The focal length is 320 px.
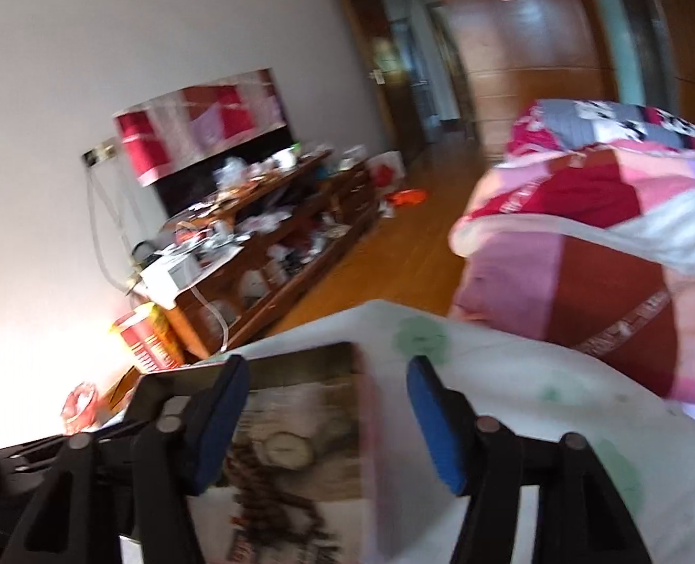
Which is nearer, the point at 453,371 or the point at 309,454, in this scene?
the point at 309,454

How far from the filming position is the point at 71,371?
994mm

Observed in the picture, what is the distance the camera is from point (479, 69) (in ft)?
6.92

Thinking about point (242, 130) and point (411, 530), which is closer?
point (411, 530)

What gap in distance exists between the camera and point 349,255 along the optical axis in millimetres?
1760

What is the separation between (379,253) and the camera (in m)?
1.69

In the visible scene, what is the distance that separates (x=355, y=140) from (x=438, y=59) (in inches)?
86.81

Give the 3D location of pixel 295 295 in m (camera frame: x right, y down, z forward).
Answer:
(-0.243, 0.062, 1.479)

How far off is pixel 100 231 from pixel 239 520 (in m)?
1.41

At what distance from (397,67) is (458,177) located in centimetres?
158.8

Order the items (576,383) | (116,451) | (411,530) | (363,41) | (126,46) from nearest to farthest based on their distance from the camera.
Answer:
(116,451), (411,530), (576,383), (126,46), (363,41)

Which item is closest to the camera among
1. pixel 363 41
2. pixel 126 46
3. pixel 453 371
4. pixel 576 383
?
pixel 576 383

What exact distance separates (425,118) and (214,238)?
11.514 feet

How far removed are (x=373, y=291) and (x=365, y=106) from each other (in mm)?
1938

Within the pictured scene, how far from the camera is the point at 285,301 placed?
56.24 inches

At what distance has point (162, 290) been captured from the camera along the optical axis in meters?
1.01

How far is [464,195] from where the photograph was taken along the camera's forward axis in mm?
2081

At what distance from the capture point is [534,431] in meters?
0.16

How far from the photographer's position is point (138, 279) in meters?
1.21

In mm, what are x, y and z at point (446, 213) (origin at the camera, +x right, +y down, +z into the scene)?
(617, -425, 1907)

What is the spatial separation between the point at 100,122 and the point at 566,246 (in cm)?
166.8

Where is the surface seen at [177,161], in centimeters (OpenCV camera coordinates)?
(-72.9, -52.5, 118.4)

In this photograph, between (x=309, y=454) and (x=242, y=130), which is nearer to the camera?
(x=309, y=454)
